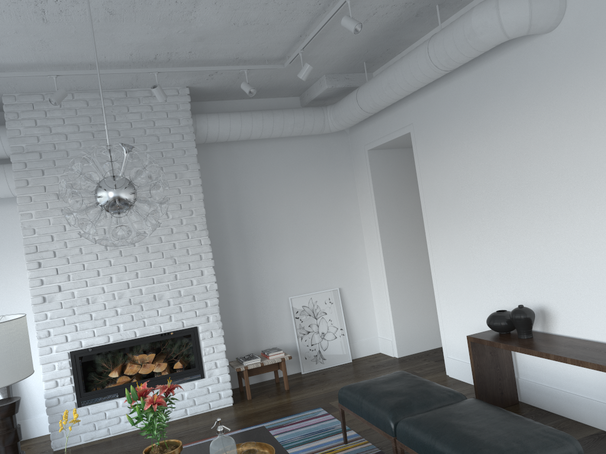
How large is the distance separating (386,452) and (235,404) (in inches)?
80.2

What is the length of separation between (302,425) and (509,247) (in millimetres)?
2224

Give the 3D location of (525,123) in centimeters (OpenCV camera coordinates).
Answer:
(162, -75, 381)

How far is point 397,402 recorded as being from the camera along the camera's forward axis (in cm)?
330

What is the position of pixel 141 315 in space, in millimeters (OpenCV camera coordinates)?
(-1534, 844, 4974)

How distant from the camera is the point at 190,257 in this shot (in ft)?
16.9

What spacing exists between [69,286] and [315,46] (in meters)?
3.10

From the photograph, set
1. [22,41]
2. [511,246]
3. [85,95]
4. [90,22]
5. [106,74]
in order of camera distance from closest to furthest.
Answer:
[90,22]
[22,41]
[511,246]
[106,74]
[85,95]

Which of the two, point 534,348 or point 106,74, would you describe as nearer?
point 534,348

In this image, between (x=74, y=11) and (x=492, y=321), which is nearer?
(x=74, y=11)

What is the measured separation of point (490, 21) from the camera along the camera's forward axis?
3.46 metres

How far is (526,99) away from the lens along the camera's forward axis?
3.77m

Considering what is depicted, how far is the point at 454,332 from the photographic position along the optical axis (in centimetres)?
498

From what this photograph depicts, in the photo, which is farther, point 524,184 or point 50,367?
point 50,367

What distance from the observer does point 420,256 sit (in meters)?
6.28

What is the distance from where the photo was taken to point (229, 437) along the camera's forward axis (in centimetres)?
280

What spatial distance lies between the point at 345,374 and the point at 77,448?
2714 millimetres

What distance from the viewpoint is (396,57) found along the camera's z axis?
5.28m

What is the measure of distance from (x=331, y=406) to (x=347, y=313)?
5.56ft

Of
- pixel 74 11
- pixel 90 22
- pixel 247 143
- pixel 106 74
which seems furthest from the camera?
pixel 247 143

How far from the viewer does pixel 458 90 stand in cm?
446

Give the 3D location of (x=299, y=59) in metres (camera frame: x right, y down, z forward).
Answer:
(-0.03, -1.58, 4.94)

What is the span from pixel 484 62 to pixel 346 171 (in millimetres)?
2568
